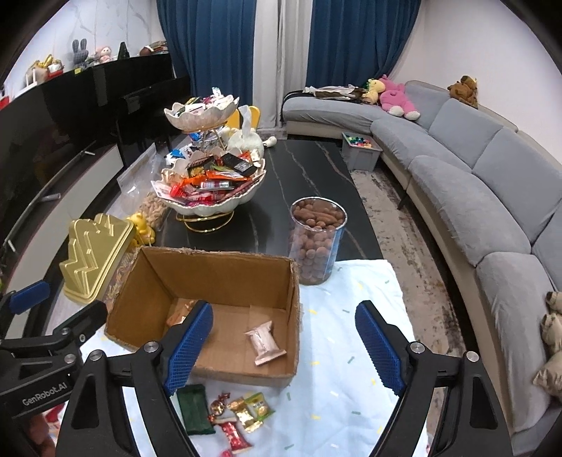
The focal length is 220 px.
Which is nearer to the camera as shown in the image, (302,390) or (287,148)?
(302,390)

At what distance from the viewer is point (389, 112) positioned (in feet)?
5.234

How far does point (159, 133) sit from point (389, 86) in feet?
7.795

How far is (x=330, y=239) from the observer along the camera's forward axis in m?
0.336

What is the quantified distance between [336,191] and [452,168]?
0.810 metres

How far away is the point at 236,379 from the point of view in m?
0.204

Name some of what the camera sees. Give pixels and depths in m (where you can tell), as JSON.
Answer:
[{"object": "grey sofa", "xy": [492, 183]}, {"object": "pale pink packet", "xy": [265, 341], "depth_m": 0.301}, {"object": "box", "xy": [225, 278], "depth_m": 0.304}]

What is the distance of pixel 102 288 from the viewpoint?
0.895 ft

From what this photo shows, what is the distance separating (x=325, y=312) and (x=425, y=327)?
0.671 metres

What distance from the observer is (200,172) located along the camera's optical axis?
0.521m

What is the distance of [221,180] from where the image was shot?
17.55 inches

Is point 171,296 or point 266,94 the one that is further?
point 266,94

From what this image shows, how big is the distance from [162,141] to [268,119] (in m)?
1.209

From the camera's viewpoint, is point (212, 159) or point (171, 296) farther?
point (212, 159)

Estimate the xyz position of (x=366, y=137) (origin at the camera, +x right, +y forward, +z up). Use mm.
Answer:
(692, 1573, 876)

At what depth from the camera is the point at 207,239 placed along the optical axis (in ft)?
1.612

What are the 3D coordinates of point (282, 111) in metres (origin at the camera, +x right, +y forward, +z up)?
(-0.012, 1.554, 1.070)

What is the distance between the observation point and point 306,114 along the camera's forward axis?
59.88 inches
